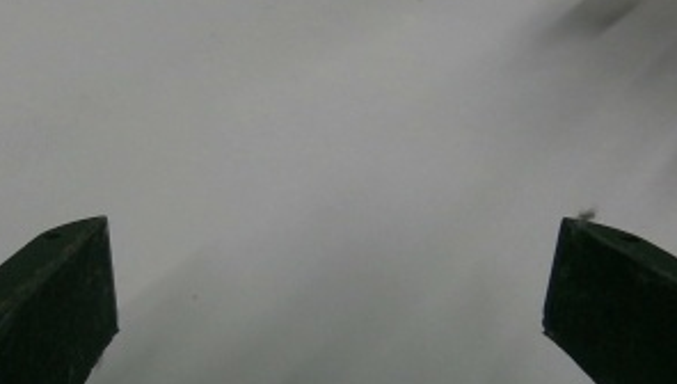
Could you check if the point at (145,117) is closer to the camera than 50cm? Answer yes or no.
Yes
How much is the distance from the point at (140,225) to the point at (85,238)? Reply in plain English.
Straight-line distance, the point at (140,225) to the point at (85,238): 8.3cm.
How much distance separates the camera from the point at (85,238)? Reply in plain English.
The distance from the camera to the point at (85,238) comes out to 7.9cm.
Does the point at (133,254) lie beyond 10cm of the camera? Answer yes or no.
Yes
